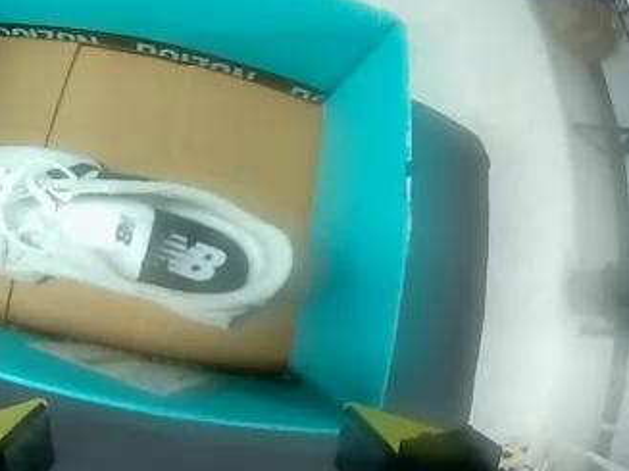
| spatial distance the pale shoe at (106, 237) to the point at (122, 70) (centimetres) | 19.6 |
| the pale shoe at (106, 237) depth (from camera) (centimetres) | 22.8 |
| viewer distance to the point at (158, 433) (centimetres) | 30.6 |
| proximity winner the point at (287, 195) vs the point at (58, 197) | point at (58, 197) |
